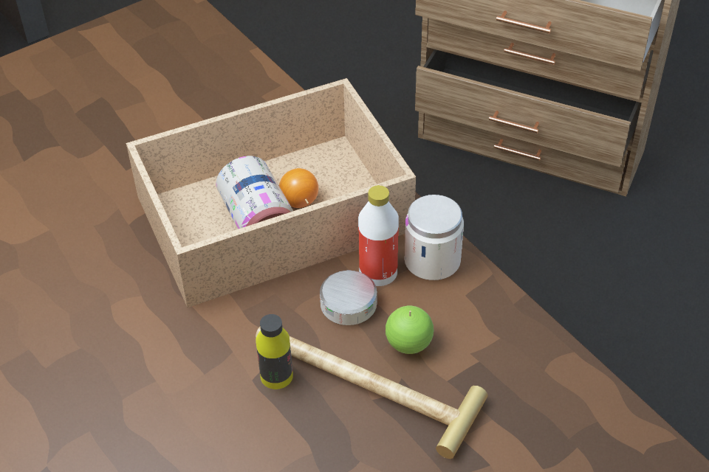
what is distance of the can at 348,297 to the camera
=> roughly 1.66 m
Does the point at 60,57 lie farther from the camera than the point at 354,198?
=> yes
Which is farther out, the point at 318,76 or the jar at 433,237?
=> the point at 318,76
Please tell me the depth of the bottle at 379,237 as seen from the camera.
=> roughly 1.64 m
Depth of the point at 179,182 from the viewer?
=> roughly 1.86 m
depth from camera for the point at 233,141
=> roughly 1.85 m
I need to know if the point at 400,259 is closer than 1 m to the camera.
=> no
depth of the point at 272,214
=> roughly 1.71 m
